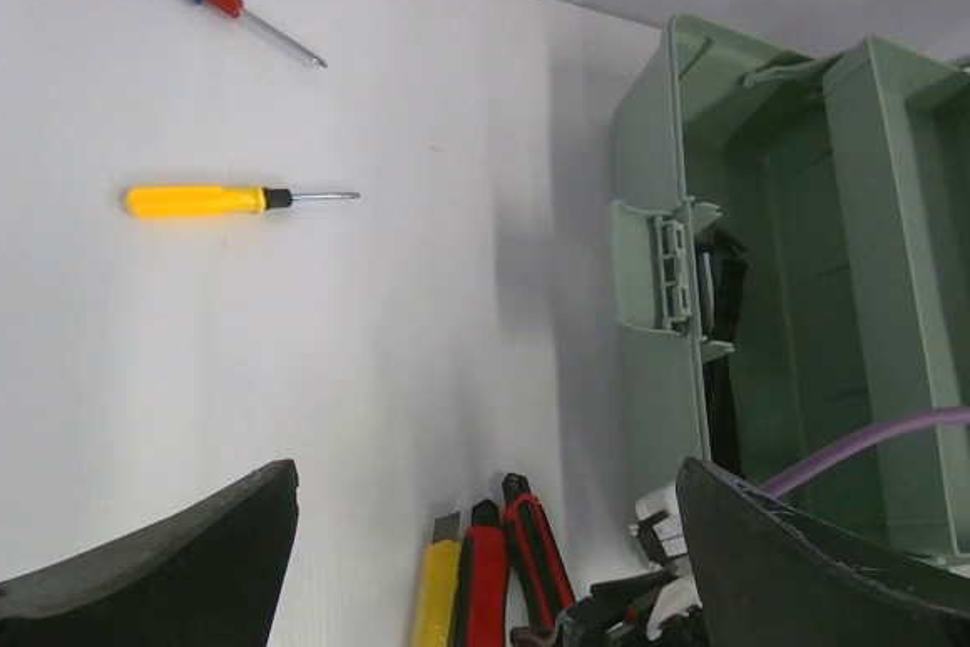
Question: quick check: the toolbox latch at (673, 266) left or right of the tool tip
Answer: My answer: right.

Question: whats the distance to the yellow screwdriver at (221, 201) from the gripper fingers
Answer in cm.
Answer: Estimated at 35.2 cm.

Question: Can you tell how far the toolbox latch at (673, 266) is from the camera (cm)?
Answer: 44.7 cm.

